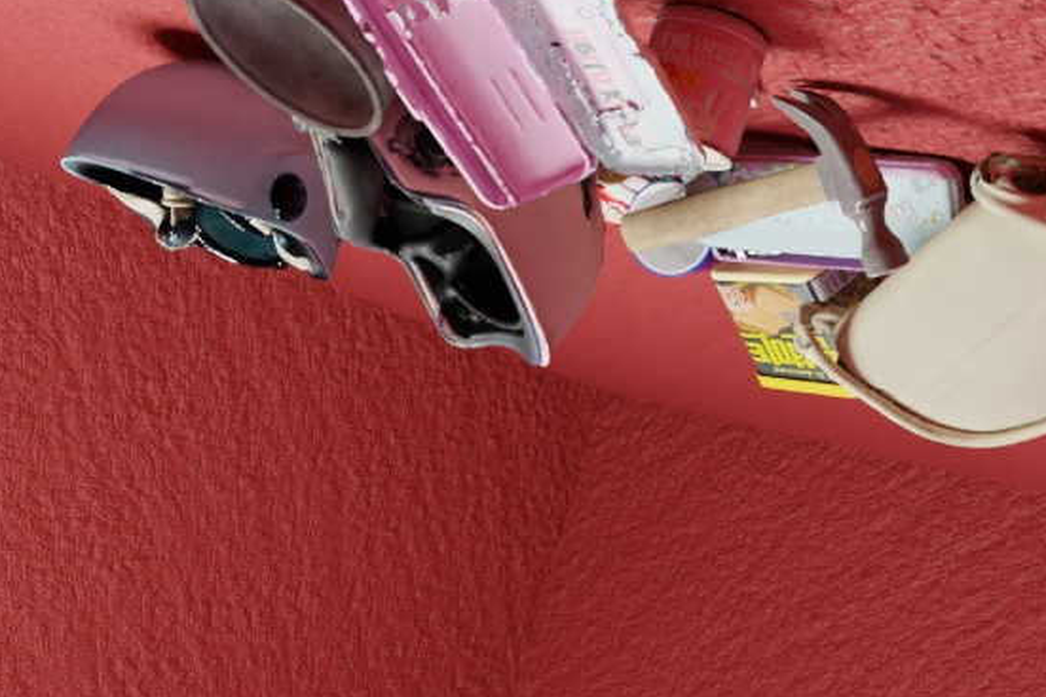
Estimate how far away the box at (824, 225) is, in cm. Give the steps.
Endpoints: (719, 181), (964, 198)
Real size: about 16.9 cm
Size in pixels = sqrt((964 - 719)^2 + (198 - 181)^2) = 246 px
Focal length: about 1740 px
Depth = focal length * real size / size in pixels = 1740 * 16.9 / 246 = 119.5 cm
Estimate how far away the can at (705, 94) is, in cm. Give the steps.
Endpoints: (707, 6), (707, 171)
Real size: about 9.3 cm
Size in pixels = 171 - 6 = 165 px
Depth = focal length * real size / size in pixels = 1740 * 9.3 / 165 = 98.1 cm
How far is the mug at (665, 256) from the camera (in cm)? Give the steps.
Endpoints: (636, 176), (675, 277)
Real size: about 8.4 cm
Size in pixels = sqrt((675 - 636)^2 + (277 - 176)^2) = 108 px
Depth = focal length * real size / size in pixels = 1740 * 8.4 / 108 = 135.3 cm
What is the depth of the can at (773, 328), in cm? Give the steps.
Endpoints: (709, 272), (859, 272)
Real size: about 11.1 cm
Size in pixels = 859 - 709 = 150 px
Depth = focal length * real size / size in pixels = 1740 * 11.1 / 150 = 128.8 cm
